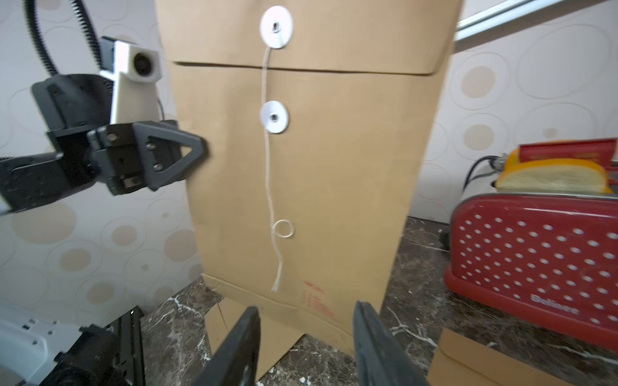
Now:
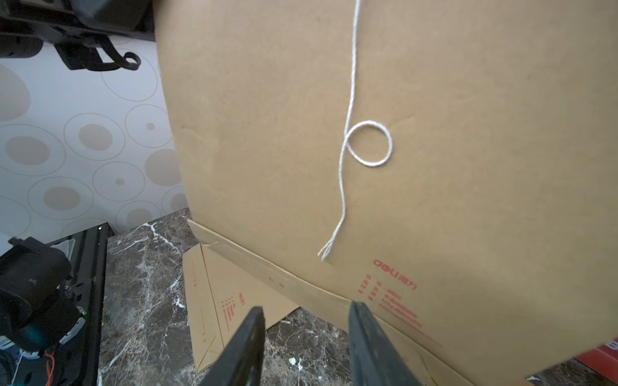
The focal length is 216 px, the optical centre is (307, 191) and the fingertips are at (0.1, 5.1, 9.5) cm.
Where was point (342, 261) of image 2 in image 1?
[290, 286]
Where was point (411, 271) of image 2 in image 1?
[320, 284]
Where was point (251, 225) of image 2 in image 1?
[240, 271]
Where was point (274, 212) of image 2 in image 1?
[250, 259]
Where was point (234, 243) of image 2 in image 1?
[230, 284]
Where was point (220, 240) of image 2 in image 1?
[222, 284]
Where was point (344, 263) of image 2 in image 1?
[291, 287]
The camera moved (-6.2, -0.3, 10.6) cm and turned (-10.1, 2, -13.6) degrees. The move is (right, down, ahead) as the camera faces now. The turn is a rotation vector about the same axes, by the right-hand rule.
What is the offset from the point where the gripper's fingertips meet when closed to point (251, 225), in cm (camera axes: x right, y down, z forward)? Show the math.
Match in image 1: (240, 271)
Lens distortion: small
Without the rotation = (240, 271) rotated by (10.1, -2, 13.6) degrees = (223, 213)
Shift in x = 223 - 251 = -28 px
Pixels from centre = 223 - 307 = -84 px
Depth = (focal length · move right - pixels from centre · move ahead) / shift = (216 · (-6.2) - (-84) · 10.6) / (-28) = (-1339.2 - (-890.4)) / (-28) = -448.8 / (-28) = 16.0 cm
Right of the camera = (x - centre x) · depth / focal length = (251 - 307) · 16.0 / 216 = -4.1 cm
Down from the camera = (y - centre y) · depth / focal length = (225 - 191) · 16.0 / 216 = 2.5 cm
Offset = (right, down, depth) - fingertips = (-4.1, 2.5, 16.0) - (0.1, 5.1, 9.5) = (-4.2, -2.6, 6.5) cm
Between the fingers? no
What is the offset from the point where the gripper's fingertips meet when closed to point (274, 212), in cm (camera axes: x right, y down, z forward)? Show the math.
Match in image 1: (250, 259)
Lens distortion: small
Without the rotation = (250, 259) rotated by (10.1, -2, 13.6) degrees = (234, 204)
Shift in x = 234 - 274 = -40 px
Pixels from centre = 234 - 307 = -73 px
Depth = (focal length · move right - pixels from centre · move ahead) / shift = (216 · (-6.2) - (-73) · 10.6) / (-40) = (-1339.2 - (-773.8)) / (-40) = -565.4 / (-40) = 14.1 cm
Right of the camera = (x - centre x) · depth / focal length = (274 - 307) · 14.1 / 216 = -2.2 cm
Down from the camera = (y - centre y) · depth / focal length = (212 - 191) · 14.1 / 216 = 1.4 cm
Offset = (right, down, depth) - fingertips = (-2.2, 1.4, 14.1) - (0.1, 5.1, 9.5) = (-2.3, -3.7, 4.6) cm
Between the fingers? no
